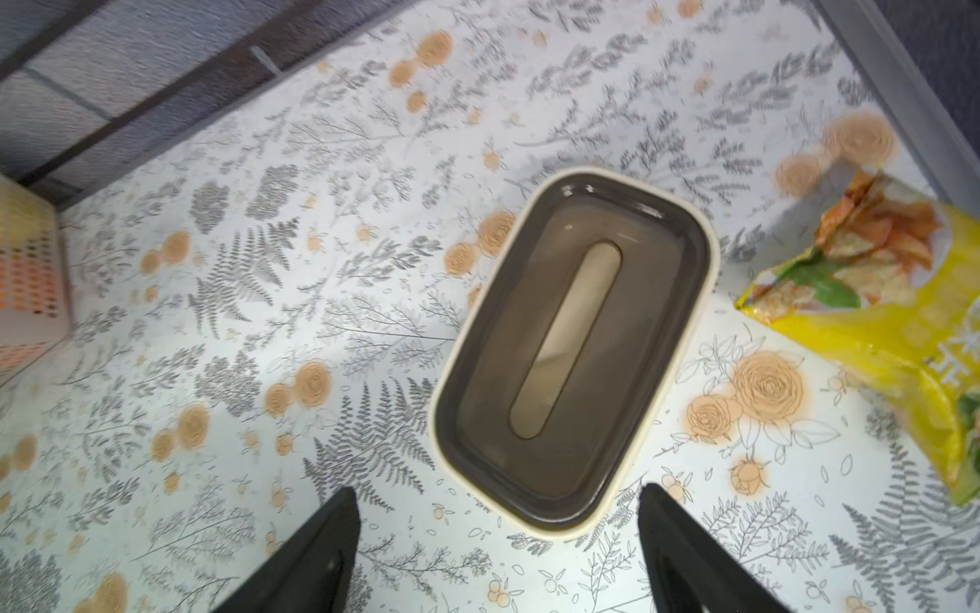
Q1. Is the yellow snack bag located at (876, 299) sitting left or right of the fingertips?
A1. right

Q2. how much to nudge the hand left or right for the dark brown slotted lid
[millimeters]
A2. right: 43

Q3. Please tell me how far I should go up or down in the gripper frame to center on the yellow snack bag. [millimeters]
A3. up: 11

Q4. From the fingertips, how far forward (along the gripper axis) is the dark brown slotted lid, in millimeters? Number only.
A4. 112

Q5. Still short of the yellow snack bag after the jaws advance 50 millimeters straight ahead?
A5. Yes

